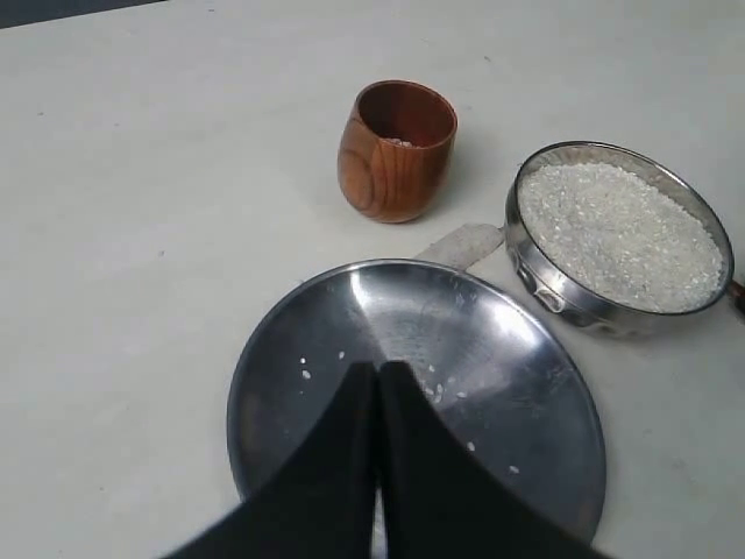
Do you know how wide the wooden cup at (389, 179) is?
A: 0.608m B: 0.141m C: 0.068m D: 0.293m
C: 0.068m

